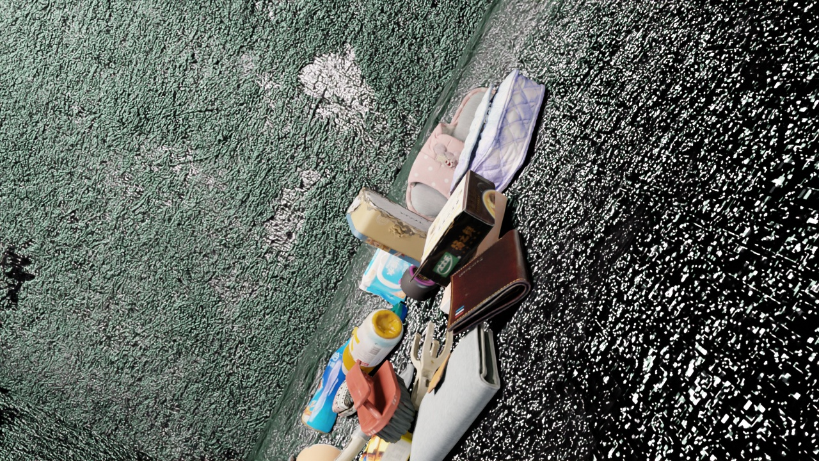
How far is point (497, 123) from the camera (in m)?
0.83
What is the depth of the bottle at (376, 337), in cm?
103.7
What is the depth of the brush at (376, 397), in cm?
65.9
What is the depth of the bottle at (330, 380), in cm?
121.1
